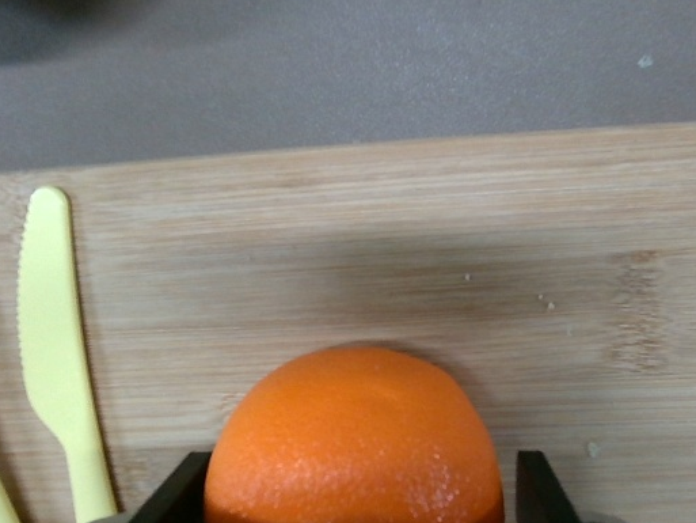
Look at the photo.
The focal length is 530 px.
Pushing the yellow knife near (56, 328) leftward: does that bring it nearer the image centre?
no
If the yellow knife near (56, 328) were knocked straight sideways toward the closer of the photo's left and right edges, which edge would it head for, left or right?
left
